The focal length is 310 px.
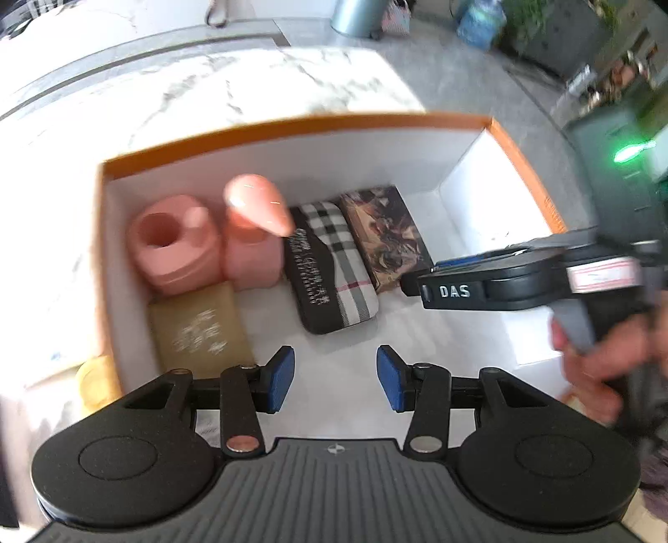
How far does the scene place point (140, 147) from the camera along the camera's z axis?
0.293 meters

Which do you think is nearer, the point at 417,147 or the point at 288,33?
the point at 417,147

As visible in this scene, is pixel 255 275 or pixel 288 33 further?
pixel 288 33

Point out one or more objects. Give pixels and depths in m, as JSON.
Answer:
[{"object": "pink round container", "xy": [175, 251], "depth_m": 0.189}, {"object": "pink bottle", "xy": [250, 251], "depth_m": 0.218}, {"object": "dark picture box", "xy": [384, 234], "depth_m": 0.291}, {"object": "plaid-and-black case", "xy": [329, 267], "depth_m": 0.268}, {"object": "orange-rimmed white box", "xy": [292, 125], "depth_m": 0.197}, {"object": "gold box", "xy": [200, 330], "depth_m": 0.205}]

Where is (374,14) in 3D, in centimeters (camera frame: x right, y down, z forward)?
(19.3, -130.5, 111.9)

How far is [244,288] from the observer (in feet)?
0.832

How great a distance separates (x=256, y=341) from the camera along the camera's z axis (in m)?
0.252

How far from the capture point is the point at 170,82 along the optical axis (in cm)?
34.1

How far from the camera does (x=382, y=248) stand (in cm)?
28.6

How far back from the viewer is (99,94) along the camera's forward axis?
0.309m

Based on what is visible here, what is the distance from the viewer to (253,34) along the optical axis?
42.66 inches

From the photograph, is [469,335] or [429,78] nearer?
[469,335]

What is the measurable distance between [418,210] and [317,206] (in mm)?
125

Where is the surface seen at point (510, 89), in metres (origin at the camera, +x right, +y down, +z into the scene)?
(1.135, -1.224, 1.503)

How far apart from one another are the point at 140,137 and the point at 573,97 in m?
3.683

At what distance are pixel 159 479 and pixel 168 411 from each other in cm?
2.7

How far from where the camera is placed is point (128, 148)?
0.289 meters

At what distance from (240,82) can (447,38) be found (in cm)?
206.2
